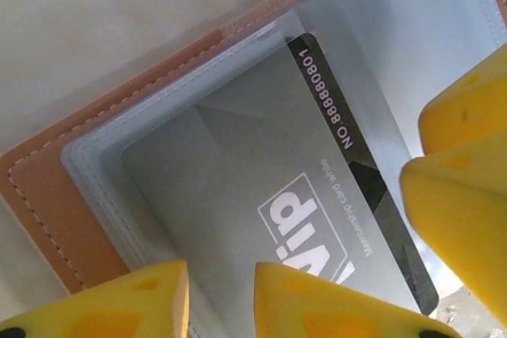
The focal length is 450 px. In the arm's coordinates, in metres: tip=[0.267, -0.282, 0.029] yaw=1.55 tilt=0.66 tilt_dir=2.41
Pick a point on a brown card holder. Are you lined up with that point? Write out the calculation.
Brown card holder: at (55, 197)
Going straight down, the gripper lands at: (211, 277)
Offset right in the image ≈ -0.031 m
Offset up in the image ≈ 0.018 m
Image right, in the arm's axes = (cos(yaw), sin(yaw)) = (cos(1.55), sin(1.55)) = (0.021, 1.000)
Image up, in the arm's axes = (-sin(yaw), cos(yaw)) = (-1.000, 0.021)
Move = offset right · image right + offset up · image up = -0.031 · (0.021, 1.000) + 0.018 · (-1.000, 0.021) = (-0.019, -0.031) m
Goal = tip + move = (0.267, -0.282) + (-0.019, -0.031) = (0.248, -0.313) m
Length of the move = √((-0.019)² + (-0.031)²) = 0.036 m
Lined up (within 0.02 m)? 0.036 ≥ 0.02, so no
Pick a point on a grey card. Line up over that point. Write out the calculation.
Grey card: at (317, 207)
Going straight down, the gripper lands at: (211, 277)
Offset right in the image ≈ 0.027 m
Offset up in the image ≈ 0.014 m
Image right, in the arm's axes = (cos(yaw), sin(yaw)) = (cos(1.55), sin(1.55)) = (0.021, 1.000)
Image up, in the arm's axes = (-sin(yaw), cos(yaw)) = (-1.000, 0.021)
Move = offset right · image right + offset up · image up = 0.027 · (0.021, 1.000) + 0.014 · (-1.000, 0.021) = (-0.013, 0.027) m
Goal = tip + move = (0.267, -0.282) + (-0.013, 0.027) = (0.254, -0.255) m
Length of the move = √((-0.013)² + 0.027²) = 0.030 m
Already lined up (within 0.02 m)? 0.030 ≥ 0.02, so no
